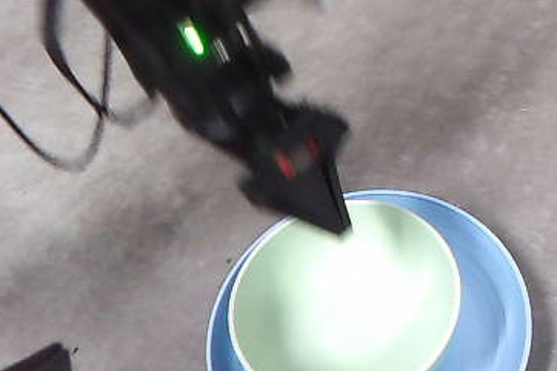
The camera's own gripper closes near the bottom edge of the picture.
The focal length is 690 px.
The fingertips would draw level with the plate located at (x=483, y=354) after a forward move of 25.4 centimeters.
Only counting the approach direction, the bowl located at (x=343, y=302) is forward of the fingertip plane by 29.0 centimeters.
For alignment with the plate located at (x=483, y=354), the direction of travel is right.
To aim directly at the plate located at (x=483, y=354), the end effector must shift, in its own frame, down.
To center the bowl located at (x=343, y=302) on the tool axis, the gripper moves 1.2 centimeters right and 15.4 centimeters down.
